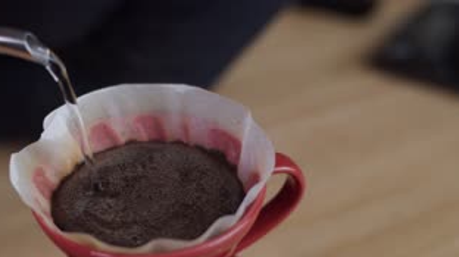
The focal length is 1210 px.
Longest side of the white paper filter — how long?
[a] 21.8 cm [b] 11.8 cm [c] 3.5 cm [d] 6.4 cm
b
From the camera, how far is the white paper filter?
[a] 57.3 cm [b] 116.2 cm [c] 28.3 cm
a
